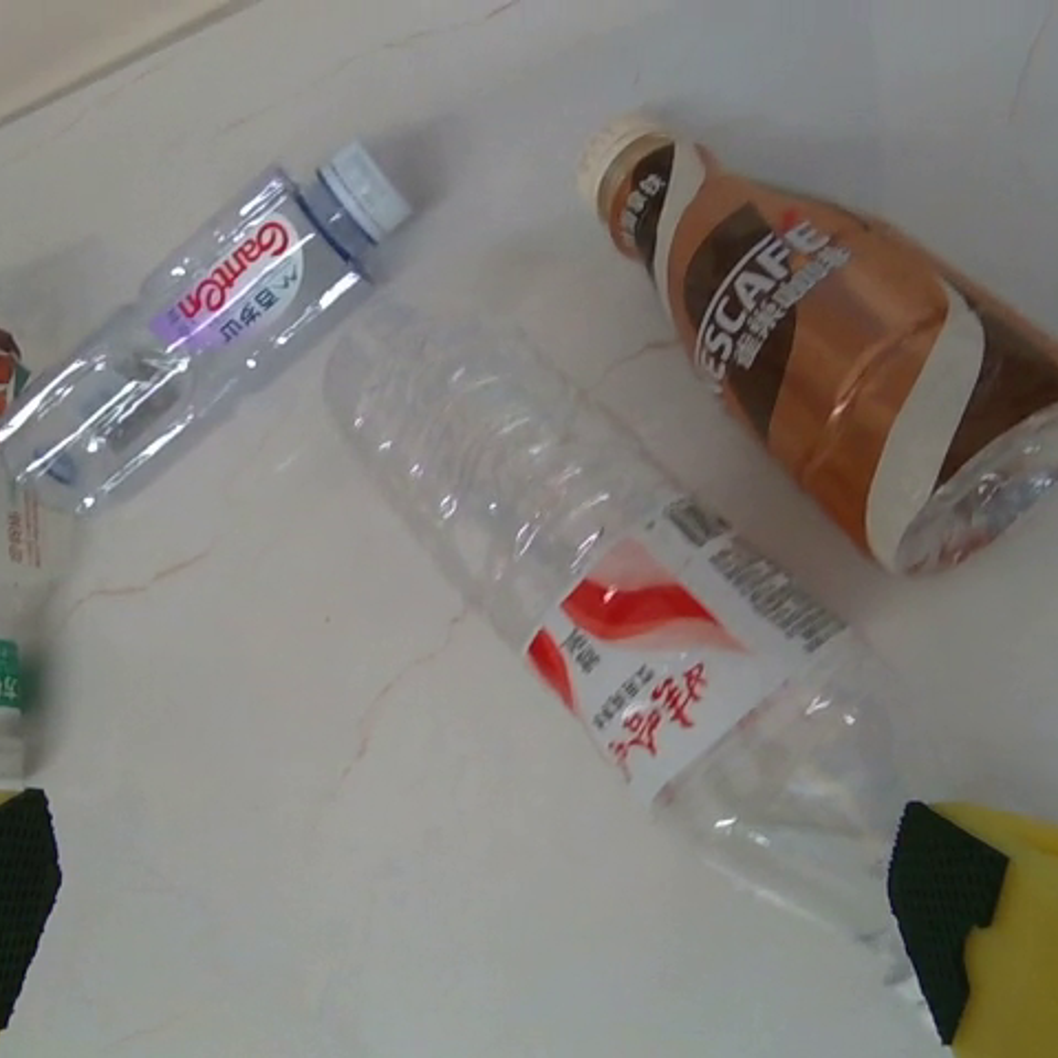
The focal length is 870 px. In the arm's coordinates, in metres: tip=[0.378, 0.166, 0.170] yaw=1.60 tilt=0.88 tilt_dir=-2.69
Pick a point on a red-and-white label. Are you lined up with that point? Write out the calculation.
Red-and-white label: at (644, 662)
Spot straight below the gripper: (686, 827)
Error right in the image ≈ -0.005 m
Error up in the image ≈ 0.033 m
Image right, in the arm's axes = (cos(yaw), sin(yaw)) = (cos(1.60), sin(1.60)) = (-0.029, 1.000)
Image up, in the arm's axes = (-sin(yaw), cos(yaw)) = (-1.000, -0.029)
Move = error right · image right + error up · image up = -0.005 · (-0.029, 1.000) + 0.033 · (-1.000, -0.029) = (-0.033, -0.006) m
Target = tip + move = (0.378, 0.166) + (-0.033, -0.006) = (0.345, 0.160) m
Length of the move = √((-0.033)² + (-0.006)²) = 0.034 m
Lined up (within 0.02 m)? 0.034 ≥ 0.02, so no
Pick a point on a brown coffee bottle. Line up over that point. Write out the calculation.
Brown coffee bottle: at (843, 353)
Spot straight below the gripper: (686, 827)
Error right in the image ≈ 0.041 m
Error up in the image ≈ 0.098 m
Image right, in the arm's axes = (cos(yaw), sin(yaw)) = (cos(1.60), sin(1.60)) = (-0.029, 1.000)
Image up, in the arm's axes = (-sin(yaw), cos(yaw)) = (-1.000, -0.029)
Move = error right · image right + error up · image up = 0.041 · (-0.029, 1.000) + 0.098 · (-1.000, -0.029) = (-0.099, 0.038) m
Target = tip + move = (0.378, 0.166) + (-0.099, 0.038) = (0.279, 0.204) m
Length of the move = √((-0.099)² + 0.038²) = 0.106 m
Lined up before the move (within 0.02 m)? 0.106 ≥ 0.02, so no
